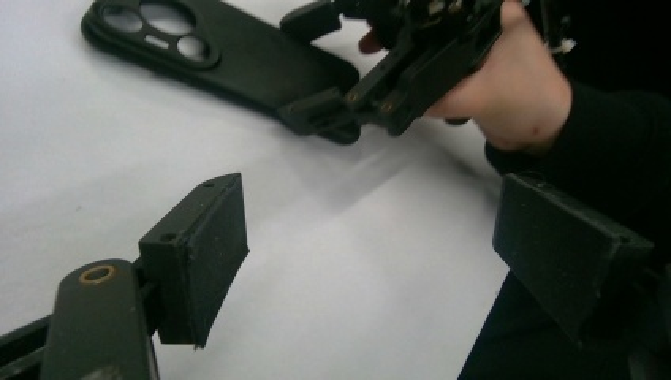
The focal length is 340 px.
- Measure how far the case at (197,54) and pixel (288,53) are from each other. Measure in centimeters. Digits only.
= 6.3
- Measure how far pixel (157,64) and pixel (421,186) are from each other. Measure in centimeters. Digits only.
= 19.0
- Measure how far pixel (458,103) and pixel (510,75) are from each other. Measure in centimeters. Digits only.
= 4.0
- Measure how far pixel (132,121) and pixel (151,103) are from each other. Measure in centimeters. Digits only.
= 1.5
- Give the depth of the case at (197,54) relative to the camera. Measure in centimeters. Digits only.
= 20.2
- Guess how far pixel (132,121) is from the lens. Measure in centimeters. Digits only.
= 17.0
